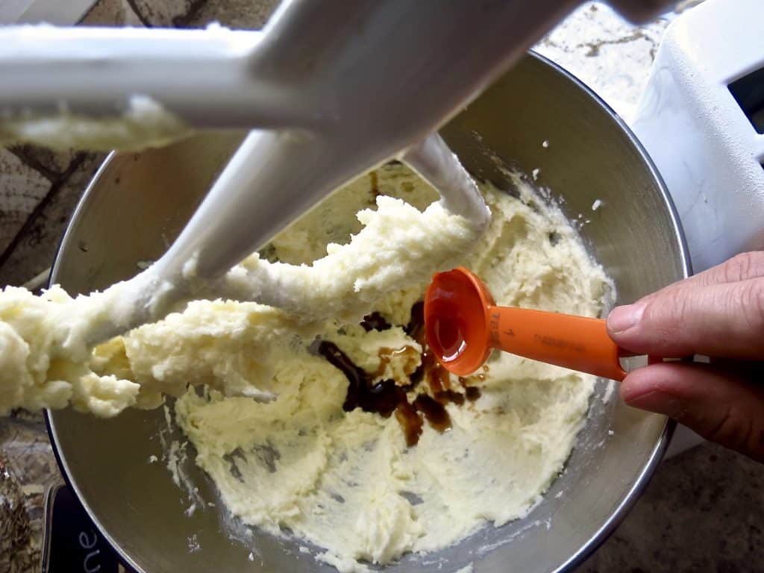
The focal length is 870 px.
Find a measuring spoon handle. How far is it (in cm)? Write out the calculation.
Pixel: (557, 340)
Edges: (489, 320), (618, 358)
Size in pixels = √((618 - 489)² + (358 - 320)²) = 134 px
Actual size ≈ 3.9 cm
Distance from the camera = focal length · actual size / size in pixels = 870 · 3.9 / 134 = 25.3 cm
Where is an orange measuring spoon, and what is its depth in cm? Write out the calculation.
Pixel: (509, 330)
Edges: (424, 310), (618, 357)
Size in pixels = √((618 - 424)² + (357 - 310)²) = 200 px
Actual size ≈ 6.2 cm
Distance from the camera = focal length · actual size / size in pixels = 870 · 6.2 / 200 = 27.0 cm
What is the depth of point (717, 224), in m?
0.248
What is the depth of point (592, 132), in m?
0.266
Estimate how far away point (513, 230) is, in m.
0.309
